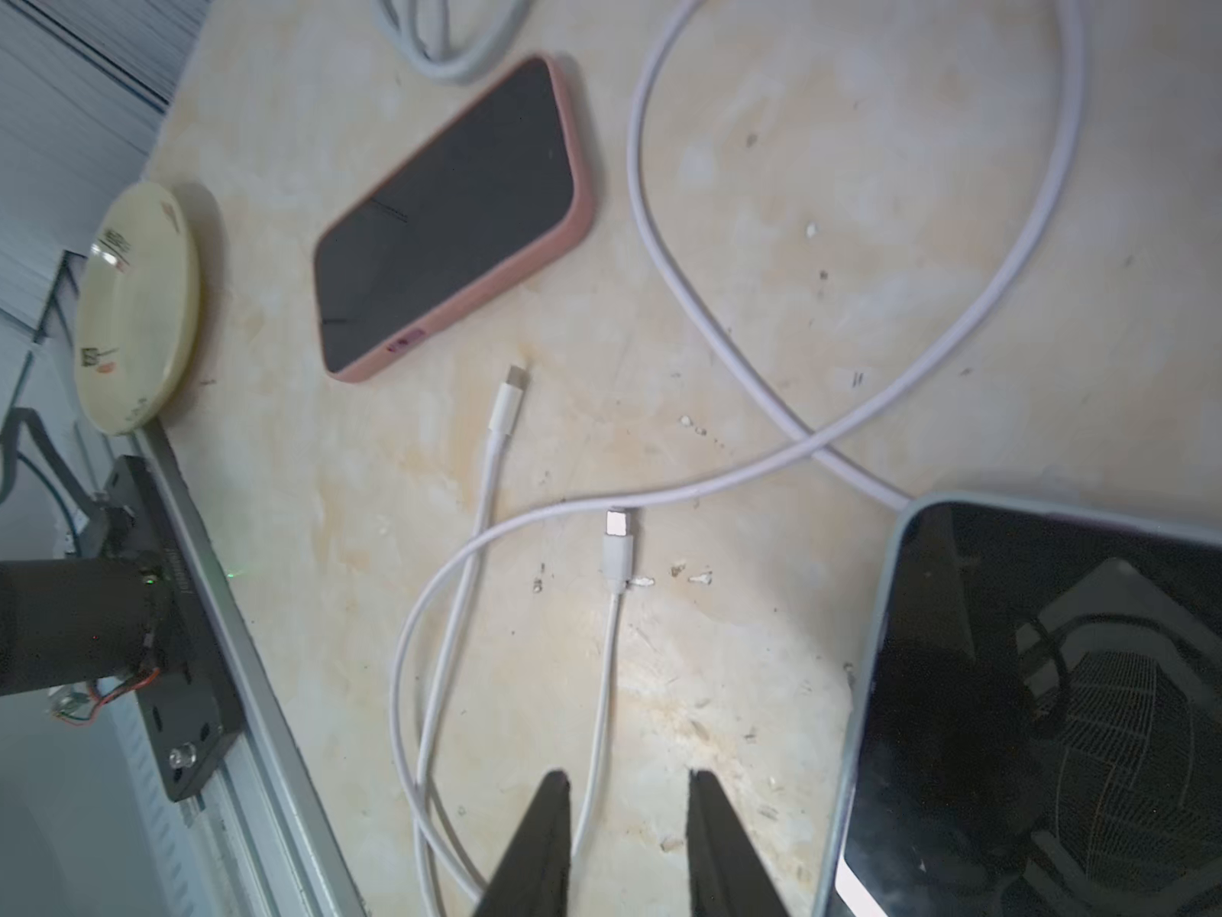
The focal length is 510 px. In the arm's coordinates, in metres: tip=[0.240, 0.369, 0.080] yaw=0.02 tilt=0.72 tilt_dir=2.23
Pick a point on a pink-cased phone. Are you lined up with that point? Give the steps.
Pink-cased phone: at (454, 224)
Spot straight below the gripper: (736, 685)
Gap right in the picture ~ -0.111 m
Gap up in the picture ~ 0.158 m
Picture right, in the arm's axes = (cos(yaw), sin(yaw)) = (cos(0.02), sin(0.02)) = (1.000, 0.020)
Picture up, in the arm's axes = (-sin(yaw), cos(yaw)) = (-0.020, 1.000)
Move = gap right * picture right + gap up * picture up = -0.111 * (1.000, 0.020) + 0.158 * (-0.020, 1.000) = (-0.114, 0.156) m
Target = tip + move = (0.240, 0.369) + (-0.114, 0.156) = (0.126, 0.525) m
Length of the move = sqrt((-0.114)**2 + 0.156**2) = 0.193 m
Lined up (within 0.02 m)? 0.193 >= 0.02, so no
